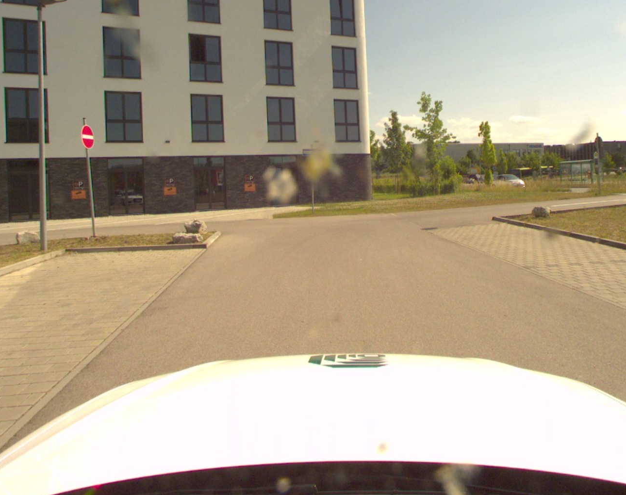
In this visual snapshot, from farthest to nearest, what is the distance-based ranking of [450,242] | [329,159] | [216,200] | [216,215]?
[329,159] → [216,200] → [216,215] → [450,242]

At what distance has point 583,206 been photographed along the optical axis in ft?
55.5

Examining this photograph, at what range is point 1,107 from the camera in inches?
845

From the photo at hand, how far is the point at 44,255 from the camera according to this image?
33.6 feet

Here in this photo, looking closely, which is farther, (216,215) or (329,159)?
(329,159)

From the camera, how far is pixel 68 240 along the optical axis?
1326 cm

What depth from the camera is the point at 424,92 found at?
99.1 feet

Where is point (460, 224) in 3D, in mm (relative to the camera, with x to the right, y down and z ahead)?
(4617, -730, 14527)

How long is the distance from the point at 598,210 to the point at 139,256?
45.7 feet

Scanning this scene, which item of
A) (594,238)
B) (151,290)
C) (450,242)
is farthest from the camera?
(450,242)

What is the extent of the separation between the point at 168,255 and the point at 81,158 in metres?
15.3

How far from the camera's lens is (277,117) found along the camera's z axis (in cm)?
2643

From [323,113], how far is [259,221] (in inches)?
447

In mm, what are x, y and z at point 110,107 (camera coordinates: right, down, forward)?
(-10076, -6949, 23408)

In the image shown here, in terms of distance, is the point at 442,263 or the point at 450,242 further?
the point at 450,242

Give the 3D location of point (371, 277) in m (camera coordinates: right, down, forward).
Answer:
(0.92, 0.44, 7.42)

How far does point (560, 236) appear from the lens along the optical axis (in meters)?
10.8

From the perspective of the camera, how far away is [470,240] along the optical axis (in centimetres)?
1119

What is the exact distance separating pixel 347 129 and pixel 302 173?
396 cm

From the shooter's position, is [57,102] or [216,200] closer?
[57,102]

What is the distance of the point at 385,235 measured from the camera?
12750 mm

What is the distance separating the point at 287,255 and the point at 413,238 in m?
3.75

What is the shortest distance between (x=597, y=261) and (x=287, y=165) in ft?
66.6
